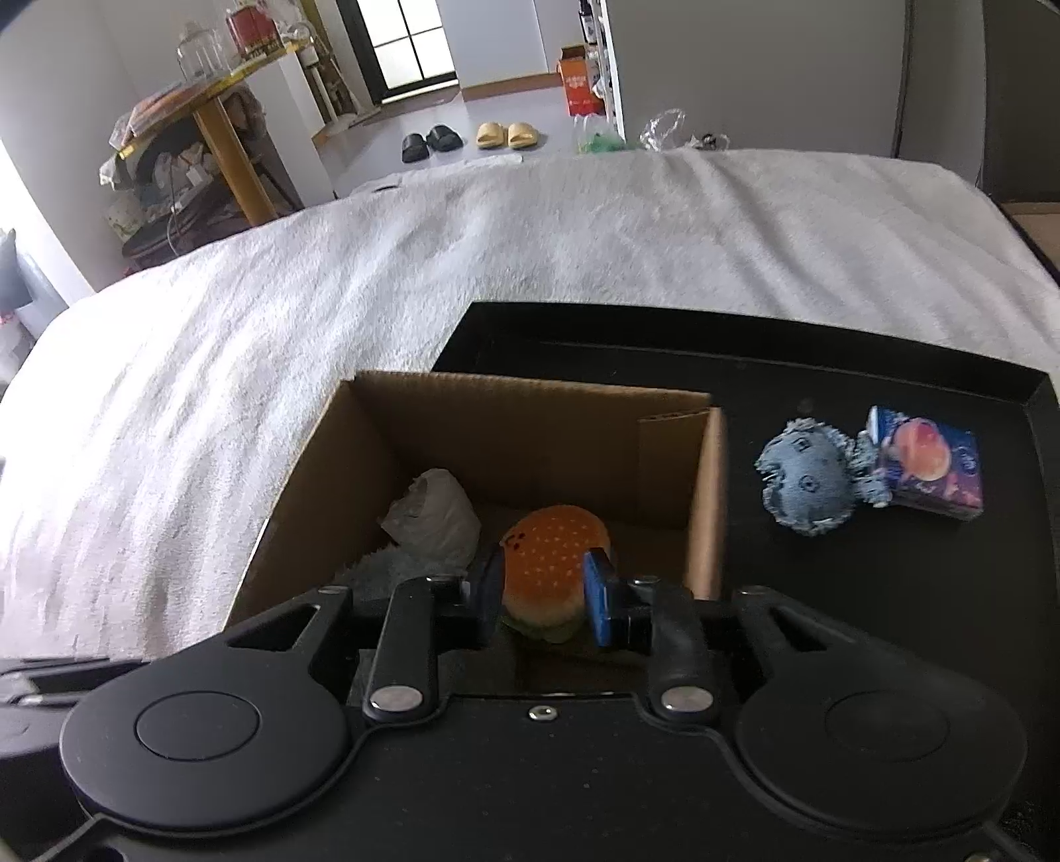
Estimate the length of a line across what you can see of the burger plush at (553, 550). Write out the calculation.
Actual span ≈ 5.4 cm
Opposite edges: (524, 634), (570, 505)
Span in pixels = √((570 − 524)² + (634 − 505)²) = 137 px
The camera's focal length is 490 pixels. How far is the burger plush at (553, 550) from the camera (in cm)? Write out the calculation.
Depth = focal length × actual span / span in pixels = 490 × 5.4 / 137 = 19.3 cm
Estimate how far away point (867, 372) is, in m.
0.241
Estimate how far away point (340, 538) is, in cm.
18.0
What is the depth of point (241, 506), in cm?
27.7
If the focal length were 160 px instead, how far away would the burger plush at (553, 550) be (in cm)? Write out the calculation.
Depth = focal length × actual span / span in pixels = 160 × 5.4 / 137 = 6.3 cm
